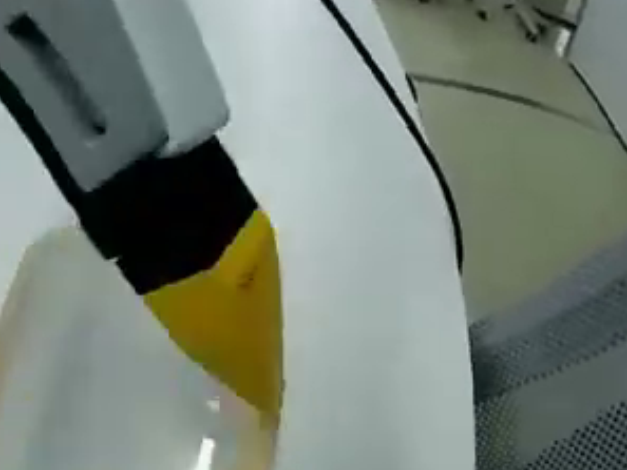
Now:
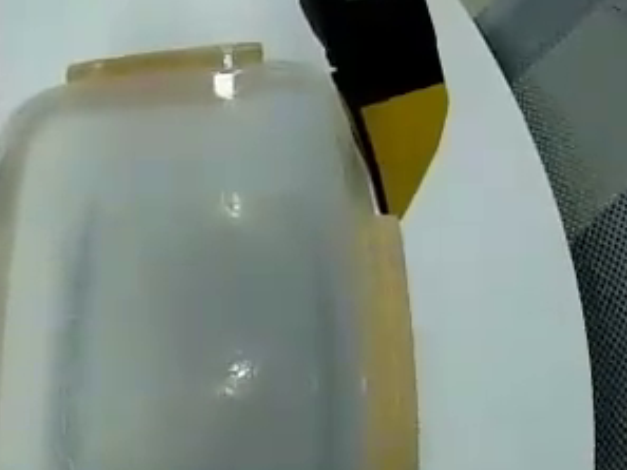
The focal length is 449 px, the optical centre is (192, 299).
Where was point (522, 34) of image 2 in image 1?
[516, 361]
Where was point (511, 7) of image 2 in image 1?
[515, 328]
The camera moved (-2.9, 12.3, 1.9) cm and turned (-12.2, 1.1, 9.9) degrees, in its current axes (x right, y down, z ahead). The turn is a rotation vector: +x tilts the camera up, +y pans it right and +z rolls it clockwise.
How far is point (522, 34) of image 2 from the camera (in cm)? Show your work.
Match in image 1: (516, 361)
Lens distortion: too large to triangulate
Estimated depth ~ 18.0 cm
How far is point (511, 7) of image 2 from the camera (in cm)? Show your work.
Match in image 1: (515, 328)
Lens distortion: too large to triangulate
Estimated depth ~ 17.5 cm
